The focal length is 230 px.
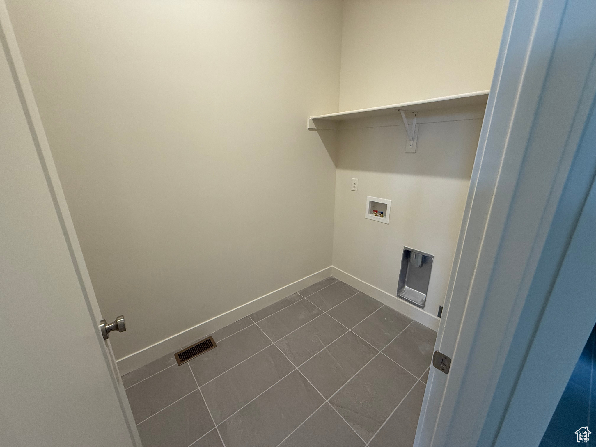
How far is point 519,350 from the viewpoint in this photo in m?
0.44

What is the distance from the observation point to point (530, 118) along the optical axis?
0.35 metres

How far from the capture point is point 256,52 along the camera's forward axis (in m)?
1.67

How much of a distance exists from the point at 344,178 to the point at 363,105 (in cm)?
67

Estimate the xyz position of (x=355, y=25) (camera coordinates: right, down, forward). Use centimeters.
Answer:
(48, -166, 197)

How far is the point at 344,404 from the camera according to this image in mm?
1366

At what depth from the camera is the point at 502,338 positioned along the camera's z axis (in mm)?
432

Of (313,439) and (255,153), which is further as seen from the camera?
(255,153)

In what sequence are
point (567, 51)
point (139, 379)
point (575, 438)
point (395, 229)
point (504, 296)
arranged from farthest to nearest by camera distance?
point (395, 229)
point (139, 379)
point (575, 438)
point (504, 296)
point (567, 51)

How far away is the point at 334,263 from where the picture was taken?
2.71 m

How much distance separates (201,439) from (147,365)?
2.33 feet

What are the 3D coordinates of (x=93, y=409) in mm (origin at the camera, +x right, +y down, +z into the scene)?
(-457, 416, 524)

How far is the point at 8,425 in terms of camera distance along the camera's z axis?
0.28 metres

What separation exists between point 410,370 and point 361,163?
166 centimetres

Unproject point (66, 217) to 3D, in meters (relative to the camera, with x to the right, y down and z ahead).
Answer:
(-0.58, -0.02, 0.59)

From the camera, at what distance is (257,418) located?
1305 mm

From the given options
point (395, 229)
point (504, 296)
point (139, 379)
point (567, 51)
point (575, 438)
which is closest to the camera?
point (567, 51)

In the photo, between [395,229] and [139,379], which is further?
[395,229]

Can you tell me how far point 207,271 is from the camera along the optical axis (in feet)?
5.92

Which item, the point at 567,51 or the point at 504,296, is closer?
the point at 567,51

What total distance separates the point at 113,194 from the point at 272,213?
3.60 feet

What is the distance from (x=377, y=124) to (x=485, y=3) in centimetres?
86

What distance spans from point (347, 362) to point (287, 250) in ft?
3.42
